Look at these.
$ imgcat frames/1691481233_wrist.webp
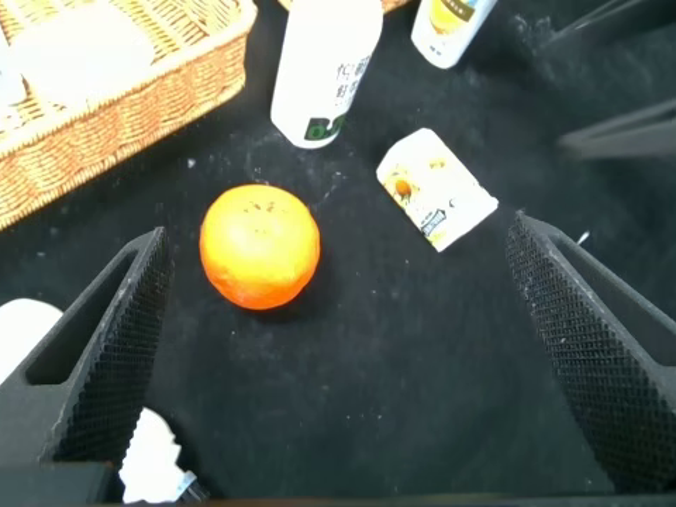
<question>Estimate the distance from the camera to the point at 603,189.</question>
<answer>Around 42.1 cm.</answer>
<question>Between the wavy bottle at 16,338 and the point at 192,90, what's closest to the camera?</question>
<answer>The wavy bottle at 16,338 is the nearer one.</answer>
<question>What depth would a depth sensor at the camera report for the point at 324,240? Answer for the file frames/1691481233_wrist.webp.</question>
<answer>Looks like 33.2 cm.</answer>
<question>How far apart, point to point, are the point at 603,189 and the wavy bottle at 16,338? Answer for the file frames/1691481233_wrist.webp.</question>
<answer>~46.1 cm</answer>
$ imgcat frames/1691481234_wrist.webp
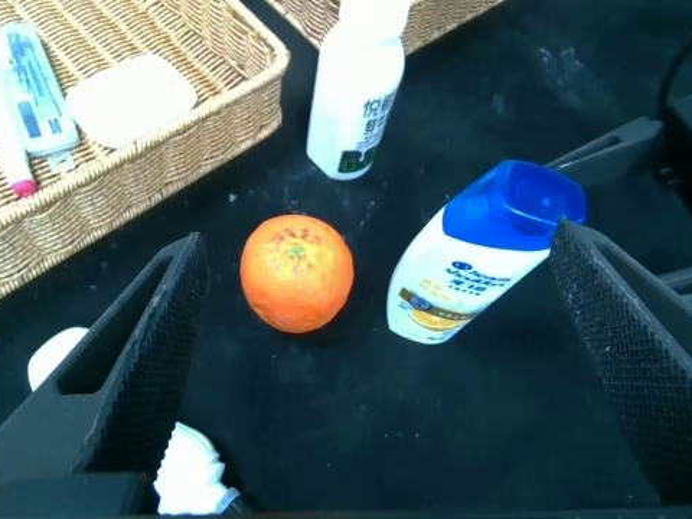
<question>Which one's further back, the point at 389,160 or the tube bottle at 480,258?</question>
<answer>The point at 389,160 is further.</answer>
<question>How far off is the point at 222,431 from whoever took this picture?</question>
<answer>Around 28.7 cm.</answer>
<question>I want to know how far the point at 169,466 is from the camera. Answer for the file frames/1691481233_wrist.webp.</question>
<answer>It's 23.0 cm away.</answer>
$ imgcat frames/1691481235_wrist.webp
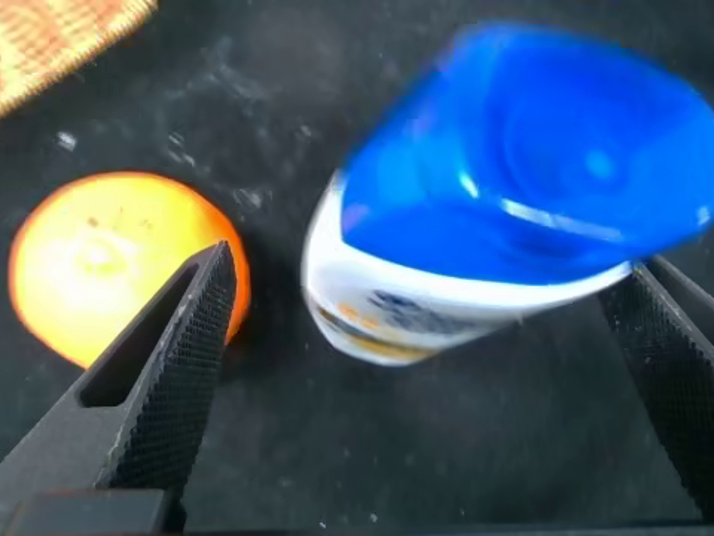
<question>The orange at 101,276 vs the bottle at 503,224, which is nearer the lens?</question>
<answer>Pretty sure it's the bottle.</answer>
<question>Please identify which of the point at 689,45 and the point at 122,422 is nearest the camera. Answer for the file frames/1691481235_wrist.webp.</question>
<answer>The nearer one is the point at 122,422.</answer>
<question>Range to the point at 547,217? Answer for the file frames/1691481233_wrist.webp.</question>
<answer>Close to 39.2 cm.</answer>
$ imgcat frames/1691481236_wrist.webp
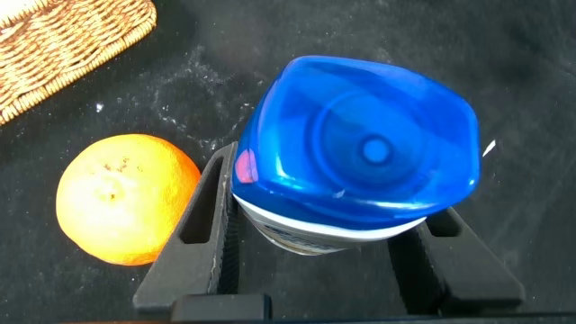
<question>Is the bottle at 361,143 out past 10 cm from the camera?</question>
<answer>No.</answer>
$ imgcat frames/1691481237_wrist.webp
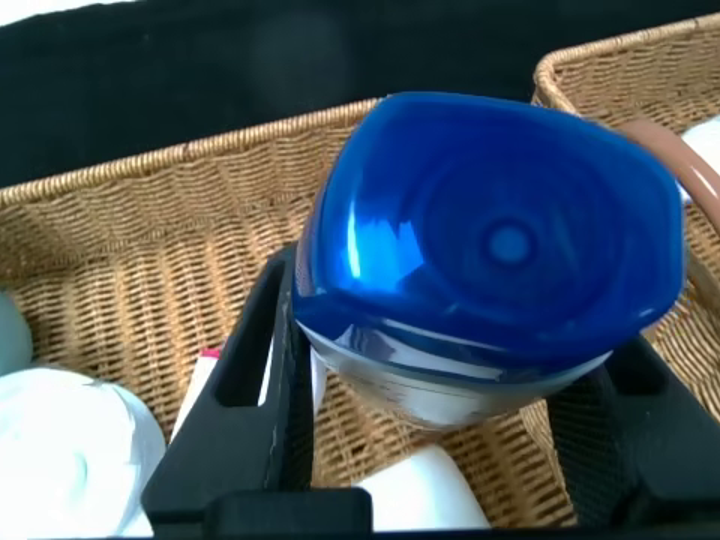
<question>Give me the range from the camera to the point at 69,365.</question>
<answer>About 27.8 cm from the camera.</answer>
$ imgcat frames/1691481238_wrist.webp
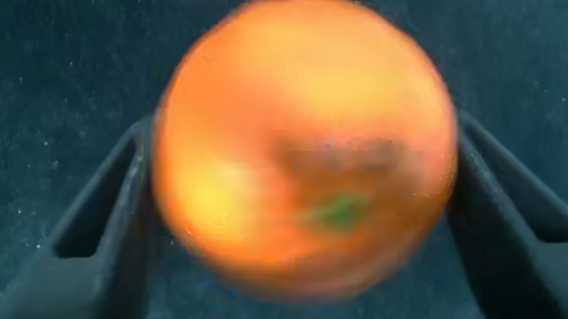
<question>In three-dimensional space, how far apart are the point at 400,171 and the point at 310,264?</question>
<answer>I get 2.5 cm.</answer>
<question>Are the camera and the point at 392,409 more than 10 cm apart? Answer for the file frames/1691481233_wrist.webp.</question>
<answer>Yes.</answer>
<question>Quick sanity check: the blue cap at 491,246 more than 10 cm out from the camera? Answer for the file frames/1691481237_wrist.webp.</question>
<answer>No.</answer>
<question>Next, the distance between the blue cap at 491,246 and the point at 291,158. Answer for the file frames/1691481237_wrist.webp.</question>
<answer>About 25.6 cm.</answer>
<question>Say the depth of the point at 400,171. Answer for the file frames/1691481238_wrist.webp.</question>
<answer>About 8.4 cm from the camera.</answer>
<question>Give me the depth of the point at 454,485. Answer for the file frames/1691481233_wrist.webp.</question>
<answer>Around 28.8 cm.</answer>
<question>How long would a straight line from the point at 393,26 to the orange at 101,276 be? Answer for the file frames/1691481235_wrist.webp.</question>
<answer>That's roughly 20.8 cm.</answer>
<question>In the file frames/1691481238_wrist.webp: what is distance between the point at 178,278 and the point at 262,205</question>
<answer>They're about 7.9 cm apart.</answer>
